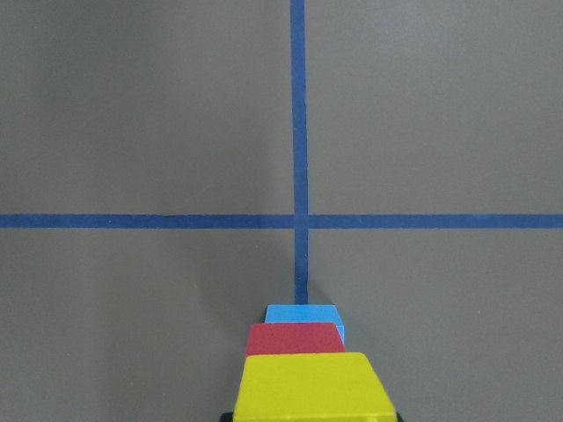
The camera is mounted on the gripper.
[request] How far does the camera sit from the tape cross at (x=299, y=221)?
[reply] 290 millimetres
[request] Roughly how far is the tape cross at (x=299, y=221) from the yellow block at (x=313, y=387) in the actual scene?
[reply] 157 millimetres
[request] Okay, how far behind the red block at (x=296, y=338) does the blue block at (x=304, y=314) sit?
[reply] 58 millimetres
